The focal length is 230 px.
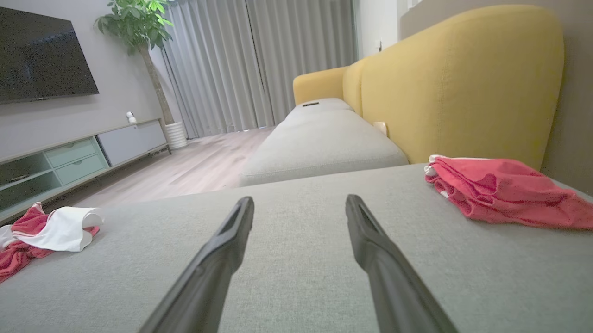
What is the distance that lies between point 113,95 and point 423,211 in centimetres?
356.8

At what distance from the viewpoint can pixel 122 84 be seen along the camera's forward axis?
2.84 m

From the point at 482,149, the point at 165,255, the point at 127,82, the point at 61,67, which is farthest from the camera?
the point at 127,82

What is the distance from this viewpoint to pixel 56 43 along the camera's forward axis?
2003 mm

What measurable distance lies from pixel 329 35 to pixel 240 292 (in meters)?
3.93

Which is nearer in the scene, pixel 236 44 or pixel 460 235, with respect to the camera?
pixel 460 235

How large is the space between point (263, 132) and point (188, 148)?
111.9 centimetres

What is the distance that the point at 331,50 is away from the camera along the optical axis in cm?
342.5

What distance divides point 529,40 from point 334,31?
3.46 meters

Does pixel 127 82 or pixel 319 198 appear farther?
pixel 127 82

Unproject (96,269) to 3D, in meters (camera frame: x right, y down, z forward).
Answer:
(-0.291, 0.124, 0.320)

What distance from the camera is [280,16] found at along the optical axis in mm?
3291

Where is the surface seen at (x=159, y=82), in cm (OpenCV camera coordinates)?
(-205.9, -154.8, 336.4)

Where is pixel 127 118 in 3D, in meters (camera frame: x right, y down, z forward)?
(-2.176, -0.862, 2.874)

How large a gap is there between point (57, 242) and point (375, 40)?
2.72 m

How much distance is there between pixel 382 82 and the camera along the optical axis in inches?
39.72

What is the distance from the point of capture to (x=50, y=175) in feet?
5.58

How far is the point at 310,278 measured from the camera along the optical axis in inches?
9.60

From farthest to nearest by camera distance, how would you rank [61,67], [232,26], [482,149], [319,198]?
[232,26]
[61,67]
[482,149]
[319,198]

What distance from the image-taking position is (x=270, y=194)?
44.4 cm

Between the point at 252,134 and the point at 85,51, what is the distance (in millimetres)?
2101

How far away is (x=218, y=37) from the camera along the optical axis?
345.8 centimetres

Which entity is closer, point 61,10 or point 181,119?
point 61,10
